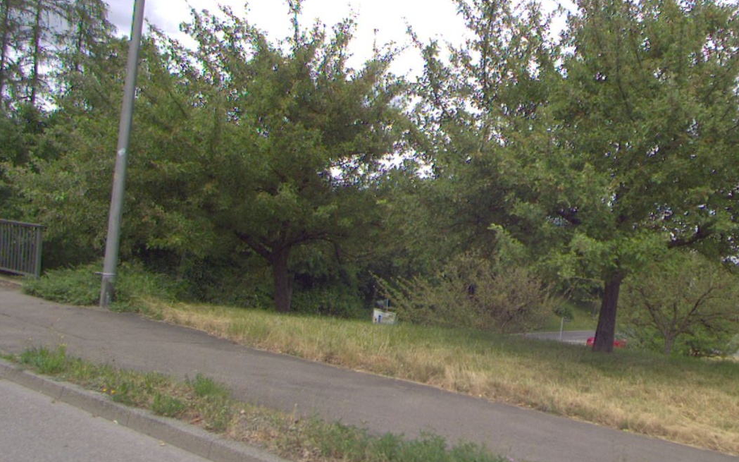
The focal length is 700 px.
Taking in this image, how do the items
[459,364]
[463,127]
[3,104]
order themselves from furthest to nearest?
[3,104]
[463,127]
[459,364]

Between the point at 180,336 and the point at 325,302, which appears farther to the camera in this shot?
the point at 325,302

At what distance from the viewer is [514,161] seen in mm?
8834

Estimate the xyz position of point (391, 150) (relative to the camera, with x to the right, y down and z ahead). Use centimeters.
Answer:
(55, -175, 1605)

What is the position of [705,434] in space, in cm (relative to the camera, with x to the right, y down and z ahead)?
(341, 199, 656)

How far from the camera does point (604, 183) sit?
9.88 metres

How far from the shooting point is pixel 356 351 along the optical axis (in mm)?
9190

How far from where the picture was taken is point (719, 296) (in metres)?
20.9

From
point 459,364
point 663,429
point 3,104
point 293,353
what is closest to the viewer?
point 663,429

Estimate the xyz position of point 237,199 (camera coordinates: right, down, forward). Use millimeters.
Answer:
(-2638, -602, 14996)

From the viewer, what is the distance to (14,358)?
731 cm

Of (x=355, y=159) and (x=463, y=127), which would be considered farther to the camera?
(x=355, y=159)

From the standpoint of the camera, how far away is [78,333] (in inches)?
368

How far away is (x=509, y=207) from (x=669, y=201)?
2.24 metres

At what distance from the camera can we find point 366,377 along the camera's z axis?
8430 mm

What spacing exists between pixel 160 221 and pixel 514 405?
9.05 m

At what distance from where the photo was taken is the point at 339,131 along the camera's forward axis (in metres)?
15.1

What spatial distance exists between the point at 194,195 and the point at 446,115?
6533mm

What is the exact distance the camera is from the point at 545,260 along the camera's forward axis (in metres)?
8.95

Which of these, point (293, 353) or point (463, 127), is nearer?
point (293, 353)

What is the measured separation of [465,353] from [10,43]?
1474 inches

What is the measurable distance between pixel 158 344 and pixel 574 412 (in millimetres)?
5180

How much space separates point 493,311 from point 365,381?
1835 cm
